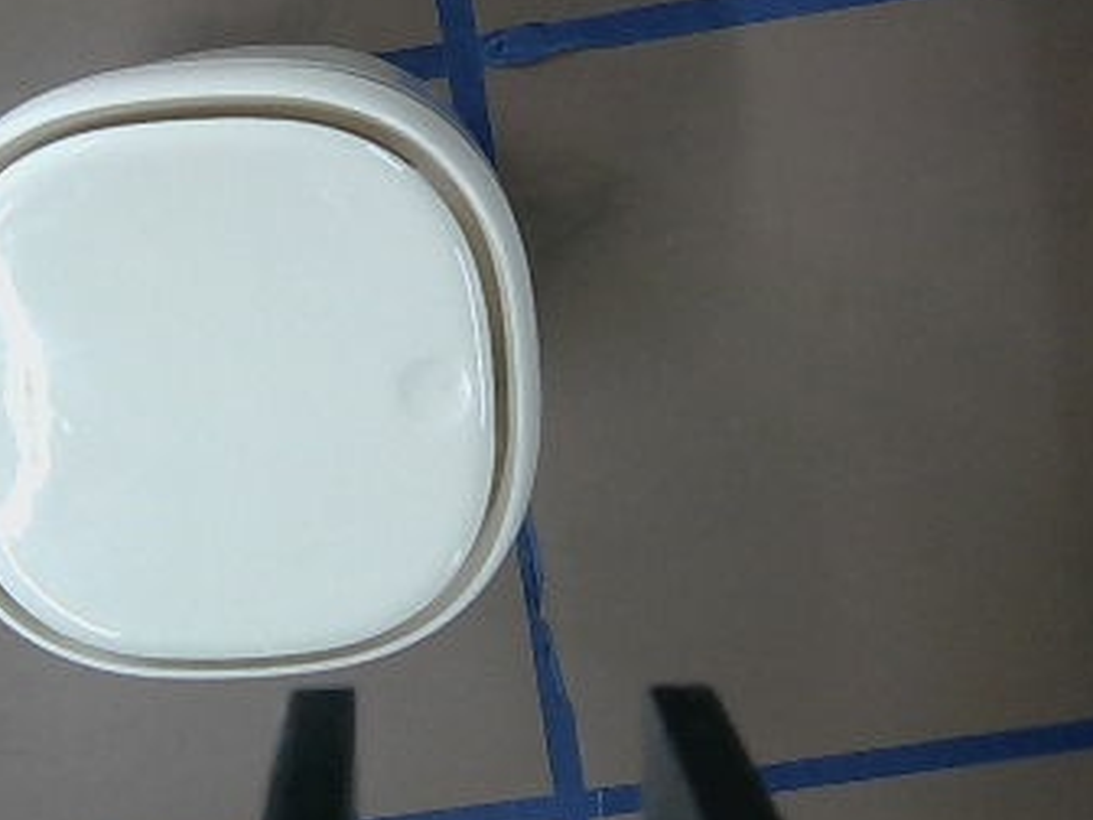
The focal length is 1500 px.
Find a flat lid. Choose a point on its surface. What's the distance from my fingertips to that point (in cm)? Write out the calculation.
Where the fingertips would meet: at (502, 789), depth ≈ 16.0 cm
Flat lid: at (222, 418), depth ≈ 30.8 cm
Ahead = object depth - fingertip depth = 30.8 - 16.0 = 14.8 cm
Right of the fingertips ≈ -4.7 cm
Down from the fingertips ≈ -2.0 cm
Total distance = sqrt(ahead^2 + right^2 + down^2) = sqrt(14.8^2 + (-4.7)^2 + (-2.0)^2) = 15.7 cm
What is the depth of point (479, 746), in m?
0.472
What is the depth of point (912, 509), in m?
0.453
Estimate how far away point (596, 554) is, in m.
0.458
